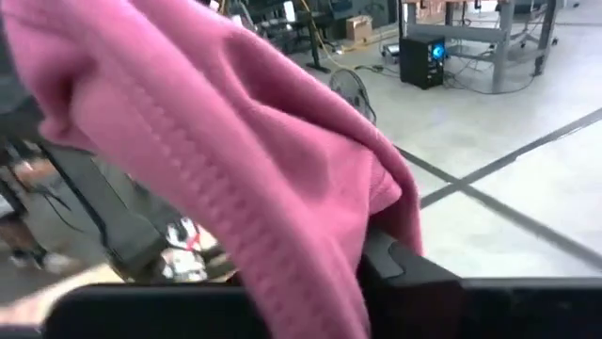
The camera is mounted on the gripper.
Measured from the camera, the spot at pixel (460,173) is 1.99 m away.
Relative to the camera, the spot at pixel (580,217) sits at a depth of 1.52 m.
The distance between the lens and the spot at pixel (550,80) is 2.79 m.
